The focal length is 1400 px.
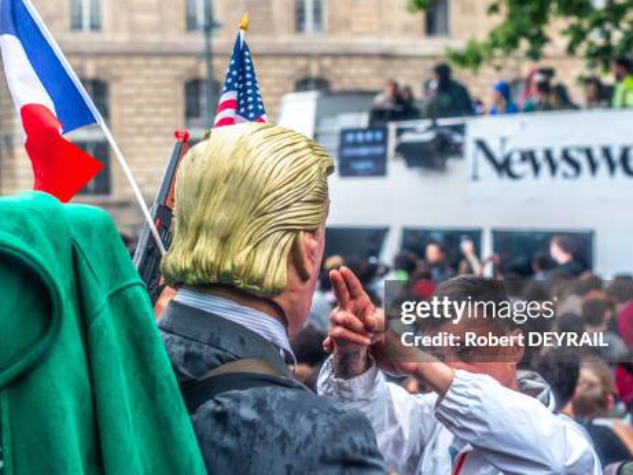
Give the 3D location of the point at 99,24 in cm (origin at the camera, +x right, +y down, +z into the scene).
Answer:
(-625, -615, 4014)

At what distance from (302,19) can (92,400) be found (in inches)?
1542

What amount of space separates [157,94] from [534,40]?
23.4 metres

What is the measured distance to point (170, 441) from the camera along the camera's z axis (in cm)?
217

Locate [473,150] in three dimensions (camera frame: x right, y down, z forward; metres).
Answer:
(1.65, -0.92, 14.72)

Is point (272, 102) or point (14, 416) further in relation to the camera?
point (272, 102)

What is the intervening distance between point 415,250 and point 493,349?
12.4m

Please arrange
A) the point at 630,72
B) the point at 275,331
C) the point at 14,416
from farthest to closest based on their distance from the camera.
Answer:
the point at 630,72, the point at 275,331, the point at 14,416

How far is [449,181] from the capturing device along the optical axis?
1510 cm

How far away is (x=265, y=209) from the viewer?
2329 millimetres

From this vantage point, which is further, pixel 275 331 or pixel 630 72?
pixel 630 72

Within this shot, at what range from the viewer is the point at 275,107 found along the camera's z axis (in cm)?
4019

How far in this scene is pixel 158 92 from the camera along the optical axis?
40011 millimetres

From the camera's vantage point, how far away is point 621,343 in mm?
3224

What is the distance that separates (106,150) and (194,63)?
382cm

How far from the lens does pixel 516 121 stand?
1418 cm

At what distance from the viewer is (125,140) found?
3955cm

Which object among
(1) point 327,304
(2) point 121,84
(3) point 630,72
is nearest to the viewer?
(1) point 327,304

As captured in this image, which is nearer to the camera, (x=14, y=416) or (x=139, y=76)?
(x=14, y=416)

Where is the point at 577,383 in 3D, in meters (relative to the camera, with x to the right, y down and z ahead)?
(0.96, 0.54, 5.13)

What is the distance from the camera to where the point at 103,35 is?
39.8m

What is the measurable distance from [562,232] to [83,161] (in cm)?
1040

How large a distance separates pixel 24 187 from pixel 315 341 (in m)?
35.1
